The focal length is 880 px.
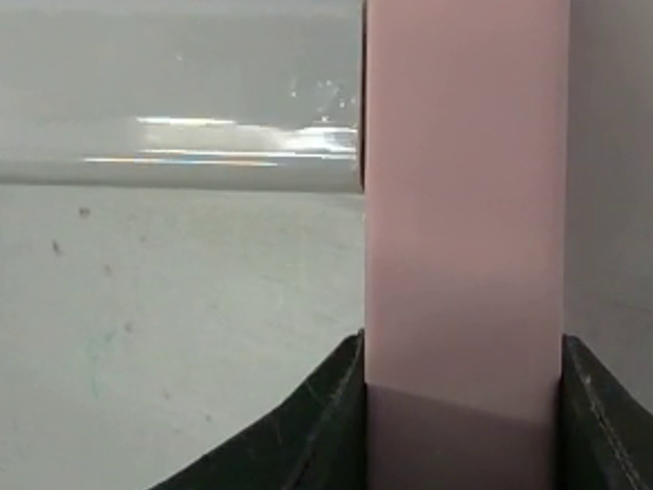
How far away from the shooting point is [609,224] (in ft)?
0.55

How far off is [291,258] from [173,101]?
9.4cm

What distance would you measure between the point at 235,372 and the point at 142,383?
3.2cm

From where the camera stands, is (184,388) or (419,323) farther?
(184,388)

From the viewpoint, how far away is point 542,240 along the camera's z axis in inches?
4.35

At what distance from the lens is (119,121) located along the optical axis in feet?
0.39

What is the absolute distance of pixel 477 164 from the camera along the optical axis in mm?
110

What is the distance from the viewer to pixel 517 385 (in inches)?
4.47

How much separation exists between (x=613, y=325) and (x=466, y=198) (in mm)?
75

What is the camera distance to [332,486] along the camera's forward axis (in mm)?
98

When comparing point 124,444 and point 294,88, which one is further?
point 124,444

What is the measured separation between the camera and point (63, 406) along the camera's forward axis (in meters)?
0.26

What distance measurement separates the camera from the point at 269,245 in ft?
0.69

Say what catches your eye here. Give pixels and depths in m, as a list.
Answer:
- white plug (155, 117): 0.117 m

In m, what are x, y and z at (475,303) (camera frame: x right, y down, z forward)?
(0.019, 0.008, 0.113)

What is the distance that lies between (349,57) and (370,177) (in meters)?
0.01

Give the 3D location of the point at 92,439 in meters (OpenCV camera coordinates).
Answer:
(-0.063, 0.054, 0.256)

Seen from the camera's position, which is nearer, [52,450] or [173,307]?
[173,307]
